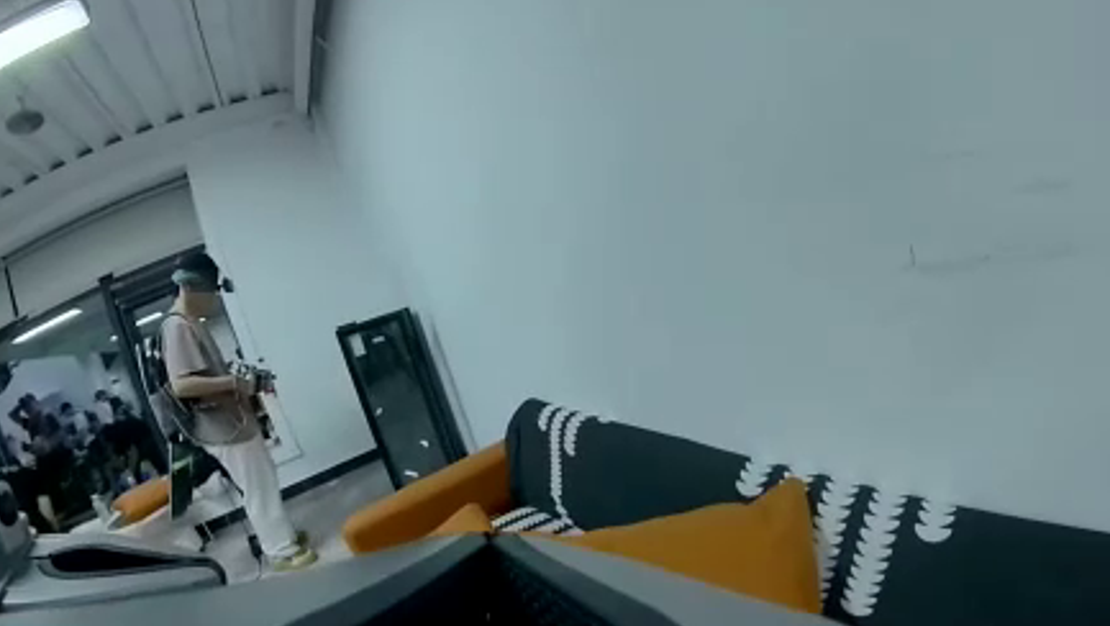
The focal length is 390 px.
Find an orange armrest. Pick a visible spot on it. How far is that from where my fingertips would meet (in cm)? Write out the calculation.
Where the fingertips would meet: pixel (476, 541), depth ≈ 10.7 cm
Orange armrest: pixel (480, 478), depth ≈ 115.0 cm
Forward = object depth - fingertip depth = 115.0 - 10.7 = 104.3 cm
Right of the fingertips ≈ -5.3 cm
Down from the fingertips ≈ 30.9 cm
Total distance = sqrt(forward^2 + right^2 + down^2) = sqrt(104.3^2 + (-5.3)^2 + 30.9^2) = 108.9 cm
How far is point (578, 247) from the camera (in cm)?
78.6
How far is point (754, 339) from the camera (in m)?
0.51
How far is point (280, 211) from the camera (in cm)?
237.4
